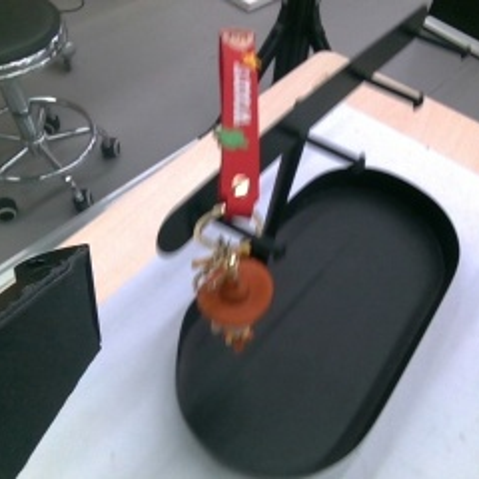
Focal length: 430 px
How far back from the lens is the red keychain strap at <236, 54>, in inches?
Looks like 8.2in.
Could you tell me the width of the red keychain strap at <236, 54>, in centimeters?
It measures about 1.6cm.
